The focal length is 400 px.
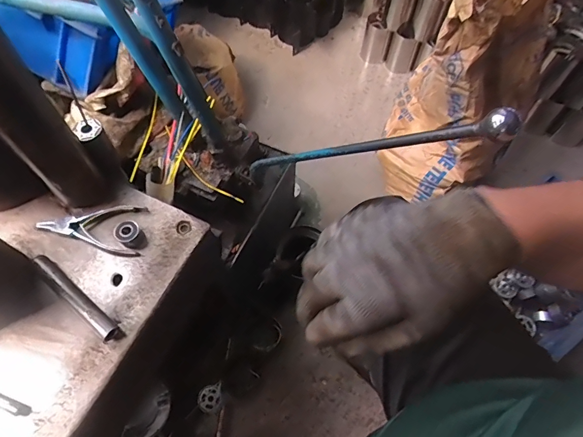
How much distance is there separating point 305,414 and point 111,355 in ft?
1.630

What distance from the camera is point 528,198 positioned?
0.329 meters

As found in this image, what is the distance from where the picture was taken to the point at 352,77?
1277mm

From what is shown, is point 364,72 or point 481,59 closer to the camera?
point 481,59

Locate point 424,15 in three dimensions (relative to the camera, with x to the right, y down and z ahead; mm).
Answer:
(390, -594, 1160)

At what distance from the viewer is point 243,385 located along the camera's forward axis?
819 millimetres

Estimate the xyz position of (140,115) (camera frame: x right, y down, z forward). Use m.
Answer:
(-0.275, -0.187, 0.721)

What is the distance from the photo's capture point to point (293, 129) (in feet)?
3.992

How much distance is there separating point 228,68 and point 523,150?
0.889m

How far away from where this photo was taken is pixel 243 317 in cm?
86.4

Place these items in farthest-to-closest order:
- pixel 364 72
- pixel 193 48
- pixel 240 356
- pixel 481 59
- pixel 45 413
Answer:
pixel 364 72, pixel 193 48, pixel 240 356, pixel 481 59, pixel 45 413

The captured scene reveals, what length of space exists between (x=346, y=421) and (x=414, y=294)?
2.205 feet

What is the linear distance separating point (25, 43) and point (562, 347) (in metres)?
1.143

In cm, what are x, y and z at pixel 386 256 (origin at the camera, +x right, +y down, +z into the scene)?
(6.3, 2.5, 26.3)

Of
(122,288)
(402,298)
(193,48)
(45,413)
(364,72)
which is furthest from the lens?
(364,72)

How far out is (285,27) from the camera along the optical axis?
4.396 ft

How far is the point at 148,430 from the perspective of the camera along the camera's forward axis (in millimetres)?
766

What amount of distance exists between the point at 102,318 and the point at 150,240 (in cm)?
11.2

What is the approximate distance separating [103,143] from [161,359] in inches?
18.43

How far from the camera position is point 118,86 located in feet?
2.226

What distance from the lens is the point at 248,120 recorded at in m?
1.200

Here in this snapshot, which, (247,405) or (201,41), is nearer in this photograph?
(247,405)

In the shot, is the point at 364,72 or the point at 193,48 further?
the point at 364,72
